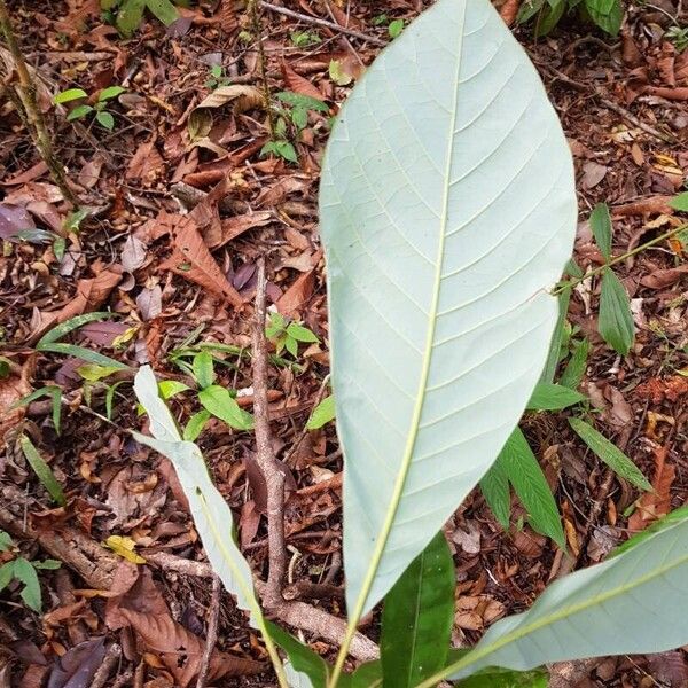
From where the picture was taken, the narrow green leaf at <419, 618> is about 717 mm away.
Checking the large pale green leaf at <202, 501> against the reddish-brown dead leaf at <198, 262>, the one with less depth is the large pale green leaf.
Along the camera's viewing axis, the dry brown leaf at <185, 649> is 1153 mm out.
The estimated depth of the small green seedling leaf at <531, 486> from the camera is 1063 mm.
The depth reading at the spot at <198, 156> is 1540 mm.
